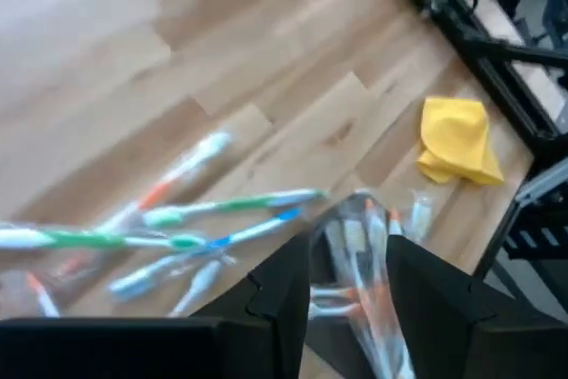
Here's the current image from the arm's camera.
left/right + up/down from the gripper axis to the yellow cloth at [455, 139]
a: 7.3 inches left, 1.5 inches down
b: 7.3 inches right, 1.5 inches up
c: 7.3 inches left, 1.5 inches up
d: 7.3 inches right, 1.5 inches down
d
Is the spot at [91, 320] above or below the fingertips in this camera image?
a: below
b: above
a
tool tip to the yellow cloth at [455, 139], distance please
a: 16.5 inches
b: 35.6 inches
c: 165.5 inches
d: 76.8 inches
a
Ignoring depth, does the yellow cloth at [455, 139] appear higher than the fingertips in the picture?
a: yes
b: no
a
